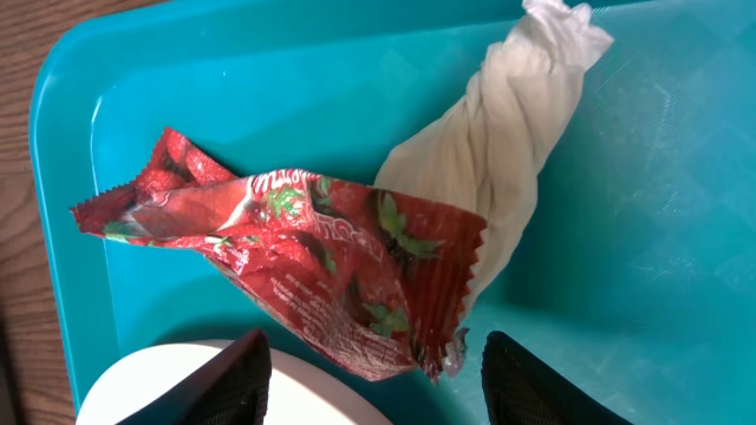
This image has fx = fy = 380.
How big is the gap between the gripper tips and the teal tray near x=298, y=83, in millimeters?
About 87 mm
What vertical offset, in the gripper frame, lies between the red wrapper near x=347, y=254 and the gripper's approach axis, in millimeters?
25 mm up
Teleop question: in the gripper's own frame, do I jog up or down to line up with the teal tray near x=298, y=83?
Up
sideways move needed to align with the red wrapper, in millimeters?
6 mm to the left
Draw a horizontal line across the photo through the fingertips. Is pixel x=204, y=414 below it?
Yes
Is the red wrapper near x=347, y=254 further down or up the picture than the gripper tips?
Up
